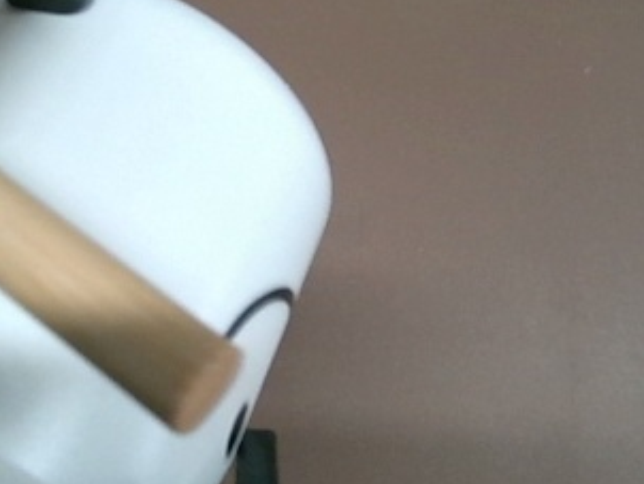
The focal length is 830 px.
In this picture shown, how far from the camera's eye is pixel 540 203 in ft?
1.529

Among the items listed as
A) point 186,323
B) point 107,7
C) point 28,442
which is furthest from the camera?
point 107,7

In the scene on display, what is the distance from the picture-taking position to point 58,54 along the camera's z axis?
119 millimetres

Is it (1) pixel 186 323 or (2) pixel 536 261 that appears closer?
(1) pixel 186 323

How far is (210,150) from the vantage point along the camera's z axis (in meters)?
0.127

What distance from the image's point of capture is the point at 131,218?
116mm

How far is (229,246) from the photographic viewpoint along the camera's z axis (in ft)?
0.415

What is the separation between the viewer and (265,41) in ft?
1.455

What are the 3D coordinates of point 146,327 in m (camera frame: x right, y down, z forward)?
(-0.018, 0.009, 0.084)

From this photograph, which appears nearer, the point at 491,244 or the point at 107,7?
the point at 107,7

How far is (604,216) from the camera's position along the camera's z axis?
0.474m

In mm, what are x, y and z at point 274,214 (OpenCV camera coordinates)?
(-8, -5, 135)

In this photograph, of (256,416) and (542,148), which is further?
(542,148)

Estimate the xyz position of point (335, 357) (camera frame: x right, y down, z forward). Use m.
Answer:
(0.006, 0.058, 0.423)

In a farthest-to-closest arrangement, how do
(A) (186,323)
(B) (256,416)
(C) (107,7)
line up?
(B) (256,416), (C) (107,7), (A) (186,323)

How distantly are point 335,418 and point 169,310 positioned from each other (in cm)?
34.2

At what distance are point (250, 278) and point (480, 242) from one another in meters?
0.337

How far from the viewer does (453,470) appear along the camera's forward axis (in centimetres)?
42.7

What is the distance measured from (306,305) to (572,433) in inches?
6.07

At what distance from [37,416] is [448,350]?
0.348 metres

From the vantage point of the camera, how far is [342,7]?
458 mm

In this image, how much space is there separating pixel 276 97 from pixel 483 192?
1.095 feet
